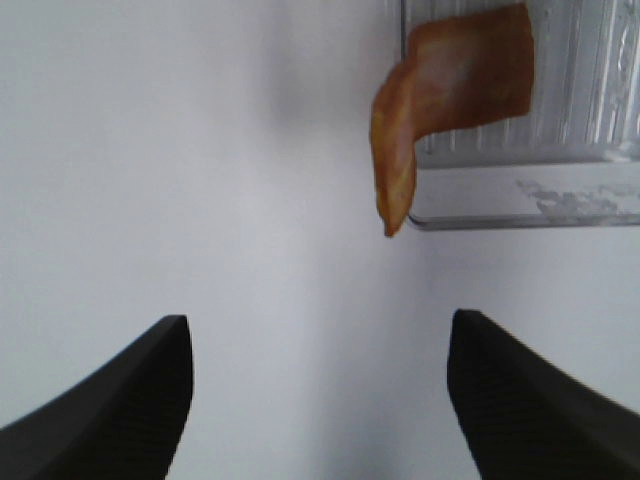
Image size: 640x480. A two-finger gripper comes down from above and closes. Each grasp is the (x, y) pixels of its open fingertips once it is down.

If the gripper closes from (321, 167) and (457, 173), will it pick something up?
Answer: Yes

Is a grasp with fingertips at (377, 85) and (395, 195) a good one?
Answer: No

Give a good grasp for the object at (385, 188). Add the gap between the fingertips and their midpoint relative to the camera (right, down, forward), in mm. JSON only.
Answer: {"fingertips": [[330, 142], [444, 142]], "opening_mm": 36, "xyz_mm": [22, -24, 158]}

